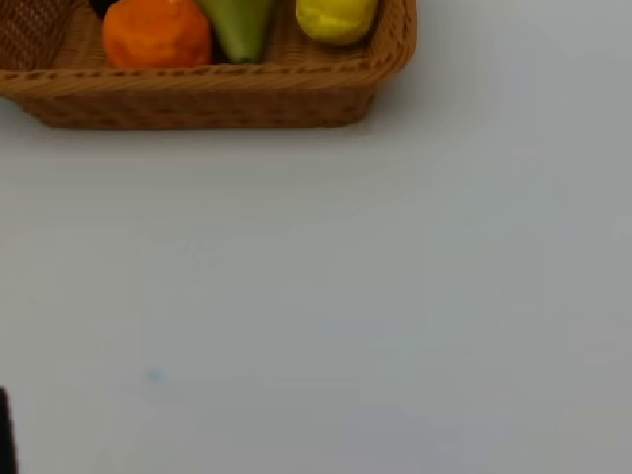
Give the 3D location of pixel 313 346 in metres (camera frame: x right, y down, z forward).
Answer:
(-0.001, 0.059, 0.441)

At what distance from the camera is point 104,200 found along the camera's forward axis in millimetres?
523

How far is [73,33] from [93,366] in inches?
12.03

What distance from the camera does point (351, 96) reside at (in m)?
0.51

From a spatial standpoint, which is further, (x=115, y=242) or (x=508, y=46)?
(x=508, y=46)

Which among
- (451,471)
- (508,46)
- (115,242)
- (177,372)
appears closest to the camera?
(451,471)

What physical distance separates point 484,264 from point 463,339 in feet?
0.18

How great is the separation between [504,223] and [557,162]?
6.4 centimetres

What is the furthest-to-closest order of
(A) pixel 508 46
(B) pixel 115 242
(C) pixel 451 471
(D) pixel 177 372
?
(A) pixel 508 46 → (B) pixel 115 242 → (D) pixel 177 372 → (C) pixel 451 471

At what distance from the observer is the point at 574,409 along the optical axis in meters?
0.41

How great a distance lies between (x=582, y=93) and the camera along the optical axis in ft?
1.84

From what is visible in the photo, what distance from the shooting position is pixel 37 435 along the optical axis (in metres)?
0.42

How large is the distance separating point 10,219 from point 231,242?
14.5 centimetres

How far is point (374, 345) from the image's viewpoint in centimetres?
43.9

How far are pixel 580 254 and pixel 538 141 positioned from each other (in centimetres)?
9.6

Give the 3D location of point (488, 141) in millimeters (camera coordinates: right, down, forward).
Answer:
(113, -63, 536)

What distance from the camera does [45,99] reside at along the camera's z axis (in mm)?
520

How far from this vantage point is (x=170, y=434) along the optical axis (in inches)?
16.24

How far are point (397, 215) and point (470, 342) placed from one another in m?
0.10

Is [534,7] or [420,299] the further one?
[534,7]

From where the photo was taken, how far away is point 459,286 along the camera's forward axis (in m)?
0.46

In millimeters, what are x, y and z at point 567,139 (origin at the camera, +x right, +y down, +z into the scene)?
(164, -63, 532)
